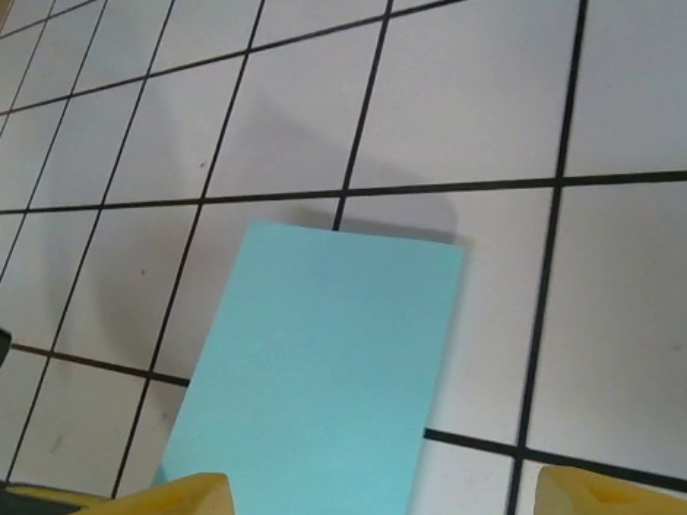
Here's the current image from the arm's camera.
Which of point <117, 357> and point <160, 62> is the camera farther from? Point <160, 62>
Let me know the depth of point <120, 204>. ~380 mm
What's the camera depth reading for point <588, 398>? ~181 mm
Distance of point <646, 28> from the lens? ~218 mm
camera to point <445, 490> distance pls ~197 mm
What is the Euclidean distance between point <160, 62> and point <646, 28>? ~317 mm
What depth does the camera see point <135, 234> at? ~357 mm
